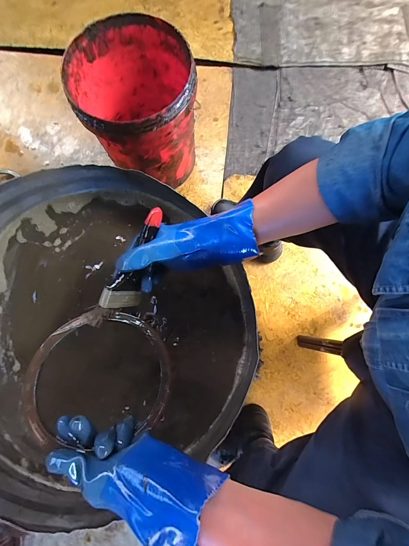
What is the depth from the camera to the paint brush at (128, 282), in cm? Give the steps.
Opposite edges: (162, 211), (89, 325)
Real span across the line of sight ≈ 21.2 cm
Apparent span = √((162 − 89)² + (325 − 211)²) = 135 px
Focal length ≈ 260 px
Depth = focal length × real span ÷ apparent span = 260 × 21.2 ÷ 135 = 40.8 cm
